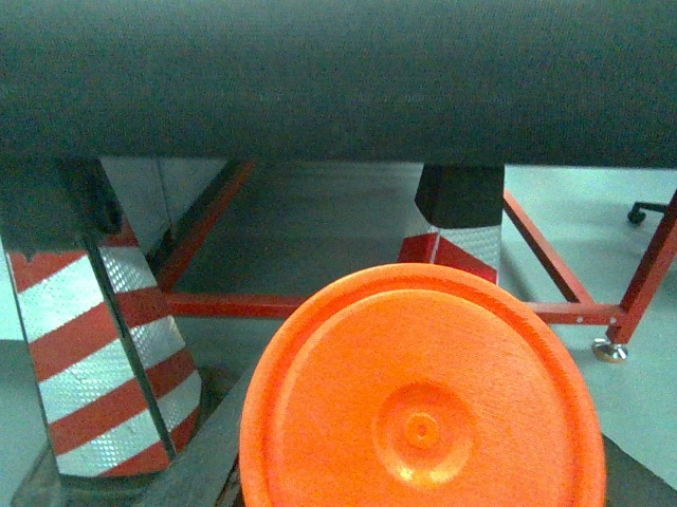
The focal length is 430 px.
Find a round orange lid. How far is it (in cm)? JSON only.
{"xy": [415, 388], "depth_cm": 6.2}
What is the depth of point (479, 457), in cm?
6.1
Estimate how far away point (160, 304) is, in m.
0.689
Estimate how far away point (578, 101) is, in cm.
19.5
